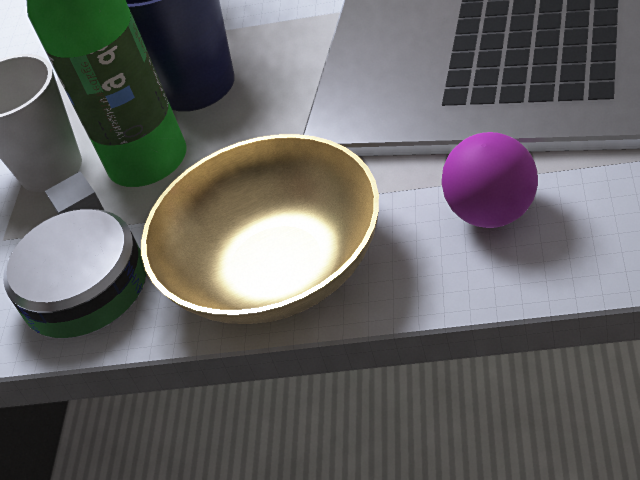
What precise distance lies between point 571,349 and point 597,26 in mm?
663

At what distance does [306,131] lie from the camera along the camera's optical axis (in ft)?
2.472

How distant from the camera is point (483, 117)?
0.723 metres

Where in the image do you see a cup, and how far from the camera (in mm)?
[35, 124], 745 mm

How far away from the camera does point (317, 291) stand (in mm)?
614

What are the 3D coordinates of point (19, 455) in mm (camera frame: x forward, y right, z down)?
(1323, -358, 257)

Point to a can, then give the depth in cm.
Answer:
[75,273], 67.7 cm

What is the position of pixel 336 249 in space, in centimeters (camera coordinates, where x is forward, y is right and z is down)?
(68.3, 1.0, 0.6)

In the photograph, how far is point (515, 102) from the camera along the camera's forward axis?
725 mm

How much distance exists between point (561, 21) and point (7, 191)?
1.352 ft

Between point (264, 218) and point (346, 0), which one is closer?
point (264, 218)

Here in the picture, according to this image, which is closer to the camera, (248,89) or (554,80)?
(554,80)

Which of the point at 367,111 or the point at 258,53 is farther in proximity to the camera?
the point at 258,53

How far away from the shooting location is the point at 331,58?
2.632 feet

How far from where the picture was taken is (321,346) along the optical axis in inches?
25.30

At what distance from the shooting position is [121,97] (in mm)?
718

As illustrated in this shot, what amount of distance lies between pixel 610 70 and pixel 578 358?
0.675 m

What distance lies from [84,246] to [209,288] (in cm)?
8.4

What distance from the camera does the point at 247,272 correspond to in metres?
0.688
